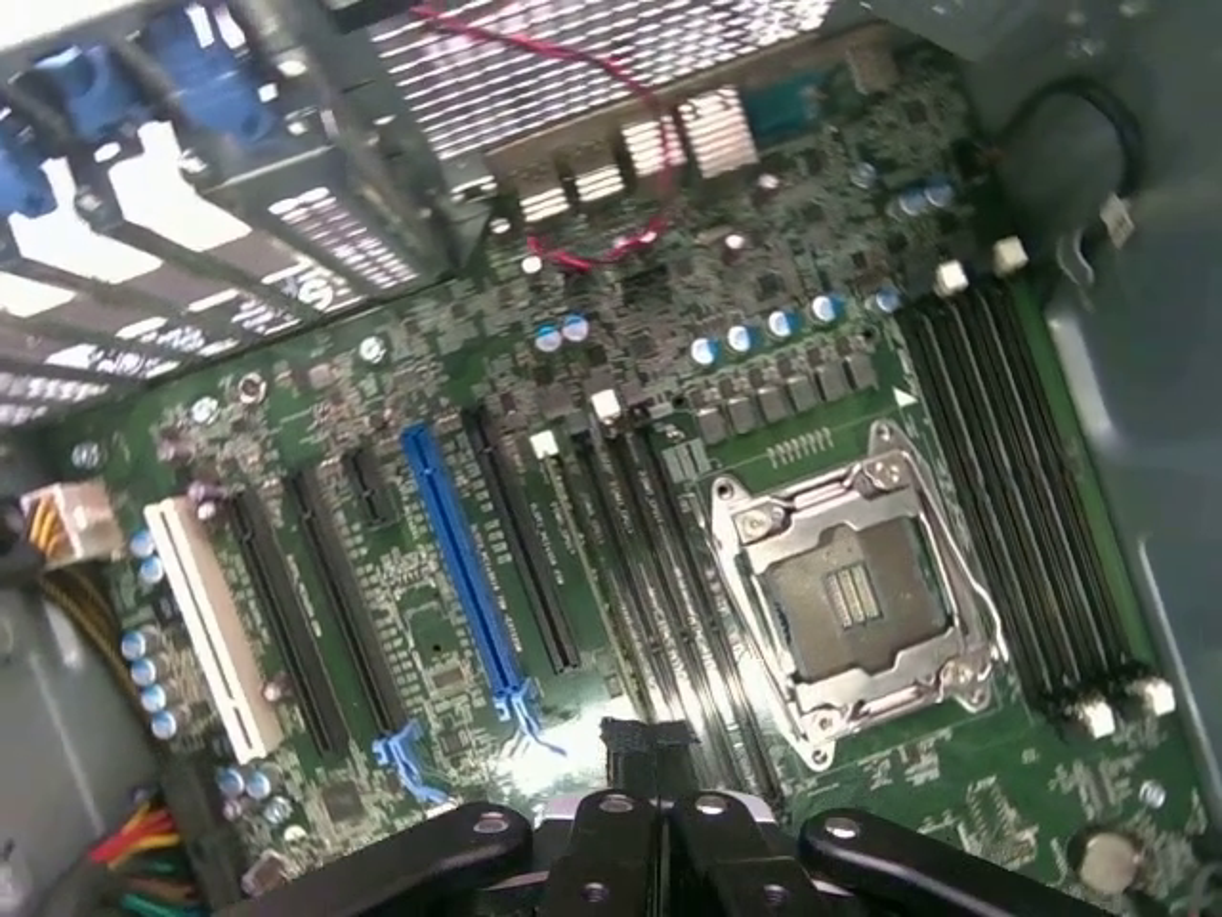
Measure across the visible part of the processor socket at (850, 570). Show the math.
Actual size: about 8.3 cm
Edges: (815, 477), (904, 713)
Apparent size = sqrt((904 - 815)^2 + (713 - 477)^2) = 252 px
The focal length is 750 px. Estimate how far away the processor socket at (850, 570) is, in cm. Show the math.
Distance = focal length * actual size / apparent size = 750 * 8.3 / 252 = 24.7 cm
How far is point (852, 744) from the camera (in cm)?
25.1
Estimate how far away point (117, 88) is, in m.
0.125
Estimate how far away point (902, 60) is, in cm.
24.6
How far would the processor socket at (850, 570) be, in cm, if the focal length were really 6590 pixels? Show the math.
Distance = focal length * actual size / apparent size = 6590 * 8.3 / 252 = 217.1 cm
